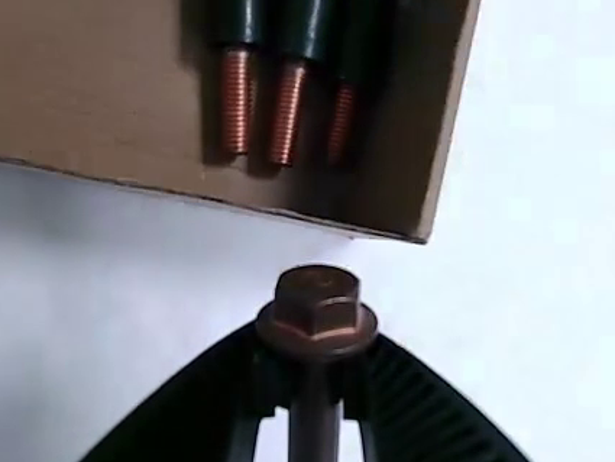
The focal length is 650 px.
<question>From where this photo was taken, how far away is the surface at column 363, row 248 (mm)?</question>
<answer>~228 mm</answer>
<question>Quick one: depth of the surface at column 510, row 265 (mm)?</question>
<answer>~240 mm</answer>
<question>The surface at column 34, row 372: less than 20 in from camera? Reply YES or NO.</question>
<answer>YES</answer>
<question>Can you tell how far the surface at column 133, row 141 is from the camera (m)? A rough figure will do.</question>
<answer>~0.21 m</answer>
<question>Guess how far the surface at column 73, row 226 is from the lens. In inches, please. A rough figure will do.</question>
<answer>~8 in</answer>
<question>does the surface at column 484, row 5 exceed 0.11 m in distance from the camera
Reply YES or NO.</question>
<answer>YES</answer>
